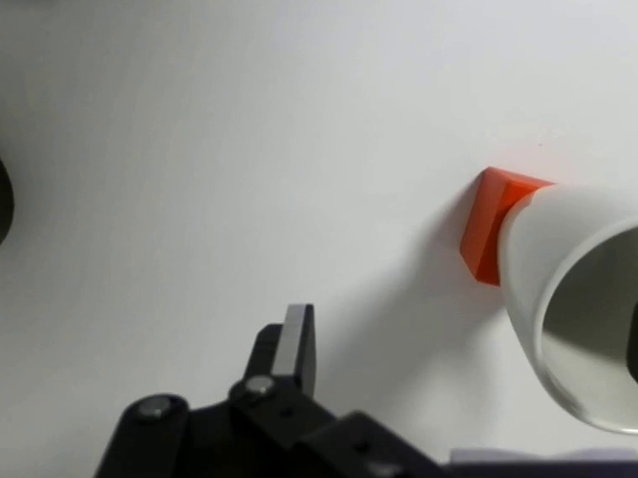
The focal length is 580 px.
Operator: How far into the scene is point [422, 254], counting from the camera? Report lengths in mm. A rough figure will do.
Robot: 317mm
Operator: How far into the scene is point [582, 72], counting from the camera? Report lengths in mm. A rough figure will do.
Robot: 285mm
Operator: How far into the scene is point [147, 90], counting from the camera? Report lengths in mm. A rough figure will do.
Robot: 305mm
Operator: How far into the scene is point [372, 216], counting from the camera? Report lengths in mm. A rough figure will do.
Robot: 314mm
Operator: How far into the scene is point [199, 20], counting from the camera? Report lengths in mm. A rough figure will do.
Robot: 294mm
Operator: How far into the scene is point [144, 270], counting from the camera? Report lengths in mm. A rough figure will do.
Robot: 333mm
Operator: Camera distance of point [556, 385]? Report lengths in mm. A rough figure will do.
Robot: 167mm
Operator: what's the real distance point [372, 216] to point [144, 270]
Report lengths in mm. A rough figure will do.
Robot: 133mm
